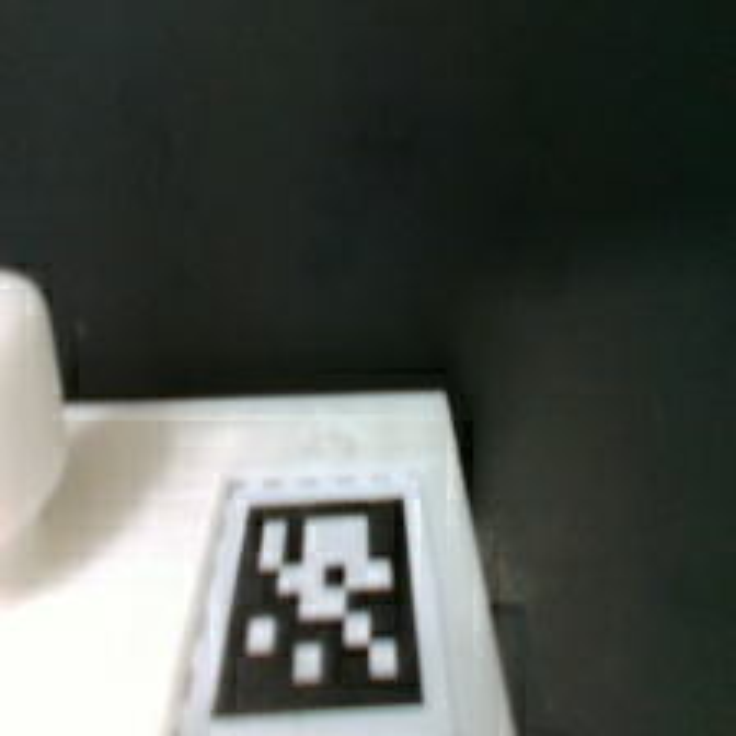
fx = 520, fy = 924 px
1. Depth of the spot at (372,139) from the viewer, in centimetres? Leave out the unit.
7.9
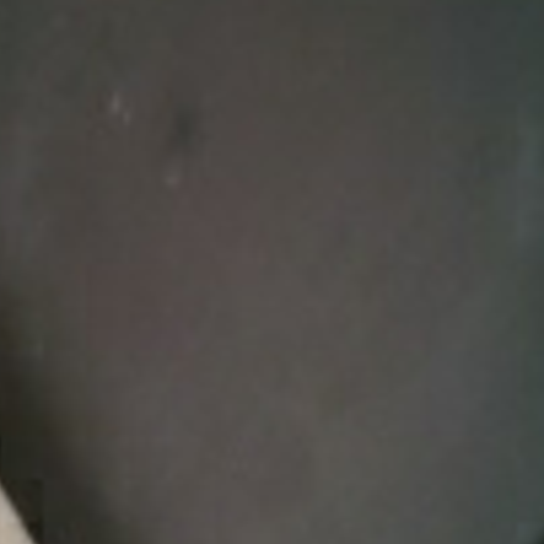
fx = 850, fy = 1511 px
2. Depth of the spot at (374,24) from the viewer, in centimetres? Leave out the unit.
18.6
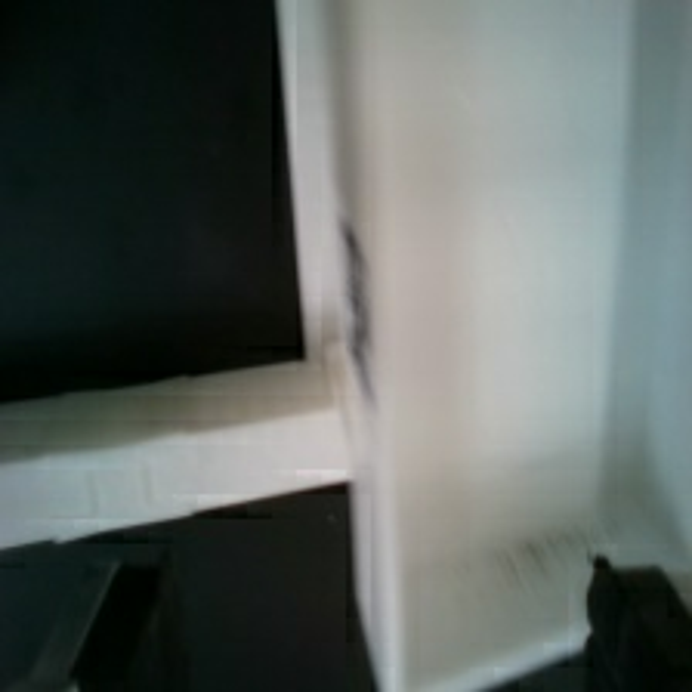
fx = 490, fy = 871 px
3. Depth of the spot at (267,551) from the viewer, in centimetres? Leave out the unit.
24.9
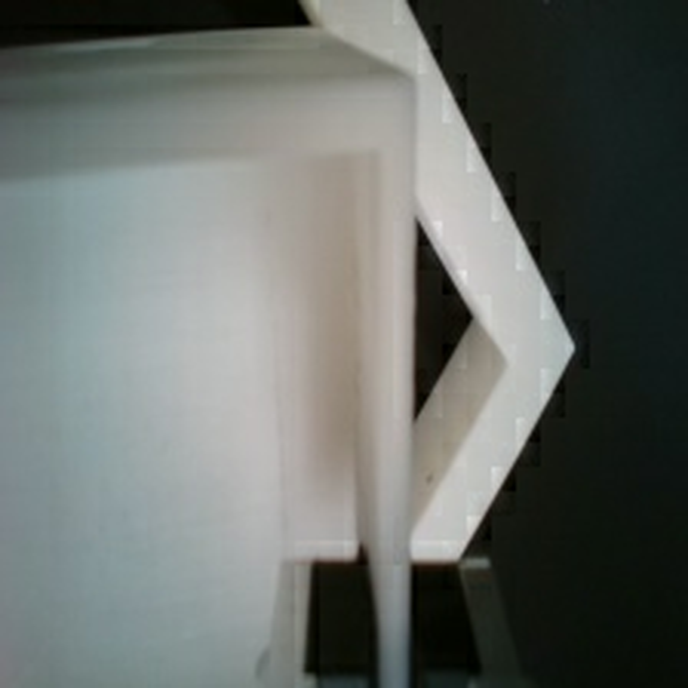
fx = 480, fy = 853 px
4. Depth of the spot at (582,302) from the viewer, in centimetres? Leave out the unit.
21.3
